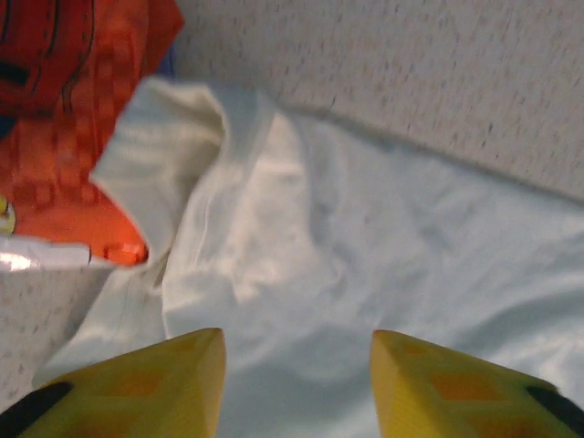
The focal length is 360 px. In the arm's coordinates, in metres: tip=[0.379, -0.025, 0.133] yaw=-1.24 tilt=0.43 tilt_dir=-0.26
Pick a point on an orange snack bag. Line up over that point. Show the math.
Orange snack bag: at (73, 109)
Spot straight below the gripper: (247, 253)
Error right in the image ≈ -0.071 m
Error up in the image ≈ 0.070 m
Image right, in the arm's axes = (cos(yaw), sin(yaw)) = (cos(-1.24), sin(-1.24)) = (0.325, -0.946)
Image up, in the arm's axes = (-sin(yaw), cos(yaw)) = (0.946, 0.325)
Move = error right × image right + error up × image up = -0.071 × (0.325, -0.946) + 0.070 × (0.946, 0.325) = (0.043, 0.090) m
Goal = tip + move = (0.379, -0.025) + (0.043, 0.090) = (0.422, 0.065) m
Length of the move = √(0.043² + 0.090²) = 0.100 m
Already lined up (within 0.02 m)? 0.100 ≥ 0.02, so no
